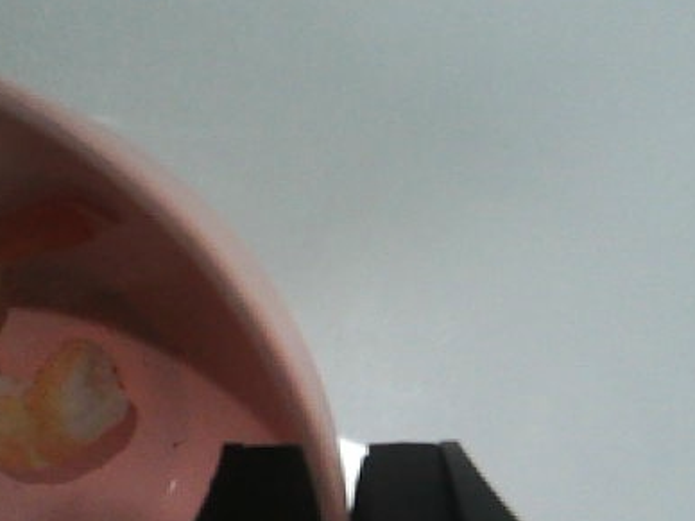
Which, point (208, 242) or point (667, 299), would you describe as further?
point (667, 299)

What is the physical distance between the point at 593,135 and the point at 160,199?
107 mm

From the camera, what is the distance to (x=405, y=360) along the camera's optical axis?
0.221m

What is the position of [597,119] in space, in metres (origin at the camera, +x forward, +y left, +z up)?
(0.220, -0.061, 0.035)

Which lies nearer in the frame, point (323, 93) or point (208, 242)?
point (208, 242)

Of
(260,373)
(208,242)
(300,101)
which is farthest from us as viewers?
(300,101)

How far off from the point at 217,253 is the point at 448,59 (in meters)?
0.074

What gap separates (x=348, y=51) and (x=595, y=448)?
118mm

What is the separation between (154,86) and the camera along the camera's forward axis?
0.674ft

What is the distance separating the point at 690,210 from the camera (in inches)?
8.88

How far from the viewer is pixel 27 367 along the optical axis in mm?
161

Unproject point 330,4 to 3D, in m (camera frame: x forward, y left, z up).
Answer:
(0.208, 0.004, 0.060)

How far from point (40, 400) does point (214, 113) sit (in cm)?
8.1

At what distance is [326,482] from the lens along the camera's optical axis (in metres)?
0.103

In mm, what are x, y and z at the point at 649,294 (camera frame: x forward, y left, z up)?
(227, -77, -9)

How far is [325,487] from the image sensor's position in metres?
0.102

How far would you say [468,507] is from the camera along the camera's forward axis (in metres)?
0.093

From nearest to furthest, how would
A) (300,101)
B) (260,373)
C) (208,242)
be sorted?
(260,373) < (208,242) < (300,101)

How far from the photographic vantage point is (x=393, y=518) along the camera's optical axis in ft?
0.310

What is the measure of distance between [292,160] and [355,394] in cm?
6.0

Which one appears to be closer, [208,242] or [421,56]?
[208,242]

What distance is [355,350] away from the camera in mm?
219
